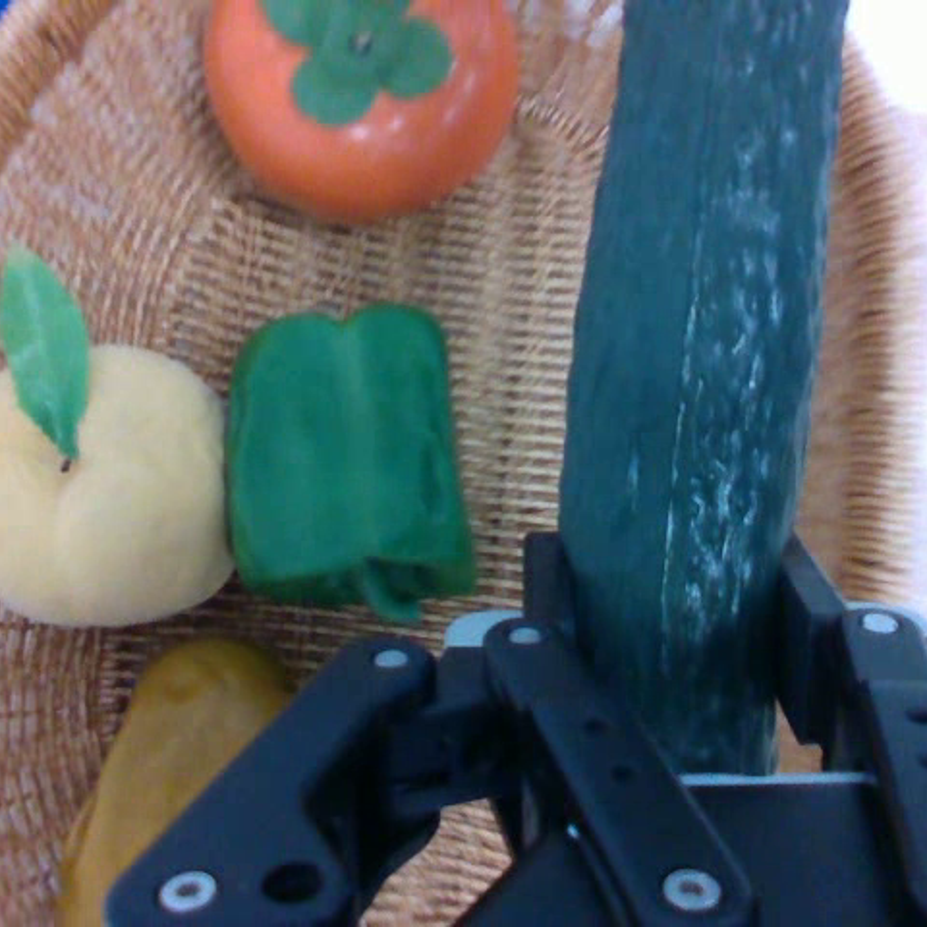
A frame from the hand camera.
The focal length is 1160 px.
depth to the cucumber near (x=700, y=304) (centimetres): 15.2
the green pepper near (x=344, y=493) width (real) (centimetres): 5.9
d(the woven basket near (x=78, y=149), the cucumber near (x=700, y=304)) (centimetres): 25.6
